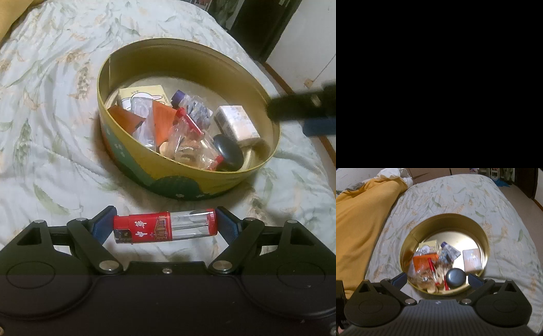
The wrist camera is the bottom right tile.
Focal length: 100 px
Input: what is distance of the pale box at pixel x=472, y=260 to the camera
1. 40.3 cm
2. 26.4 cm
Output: 2
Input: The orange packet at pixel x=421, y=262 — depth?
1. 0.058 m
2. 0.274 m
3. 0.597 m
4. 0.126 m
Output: 2
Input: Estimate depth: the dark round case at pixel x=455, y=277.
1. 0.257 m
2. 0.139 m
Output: 1
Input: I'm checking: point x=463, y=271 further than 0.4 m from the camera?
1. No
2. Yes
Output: 1
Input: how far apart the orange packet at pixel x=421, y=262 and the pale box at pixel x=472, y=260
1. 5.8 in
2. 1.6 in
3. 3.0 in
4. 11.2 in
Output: 1
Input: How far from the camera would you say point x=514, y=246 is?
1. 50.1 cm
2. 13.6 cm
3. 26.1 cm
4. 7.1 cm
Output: 3
